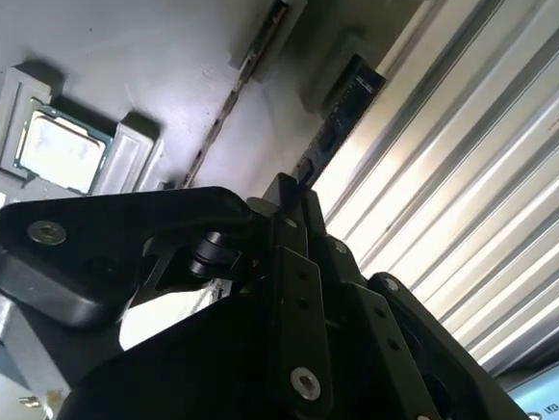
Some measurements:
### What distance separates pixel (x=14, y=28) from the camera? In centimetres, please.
approx. 15.9 centimetres

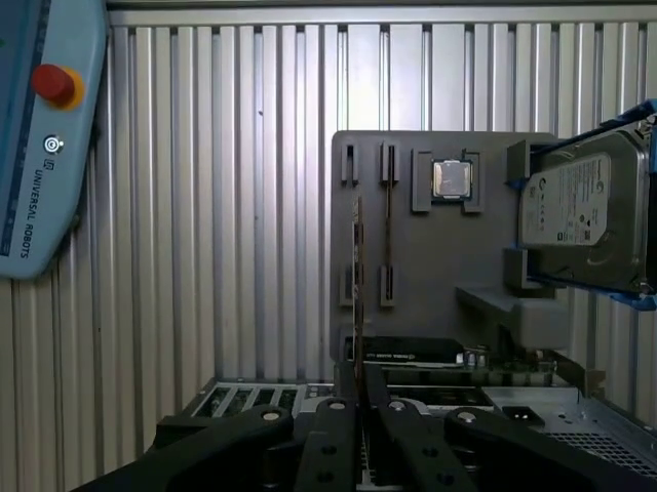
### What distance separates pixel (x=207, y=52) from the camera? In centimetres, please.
approx. 37.7 centimetres

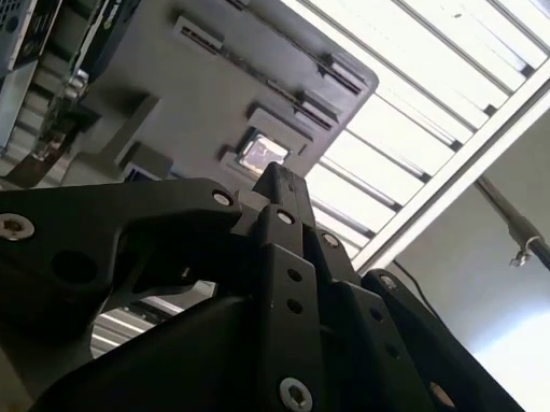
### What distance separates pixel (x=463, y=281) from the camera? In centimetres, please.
approx. 111.5 centimetres

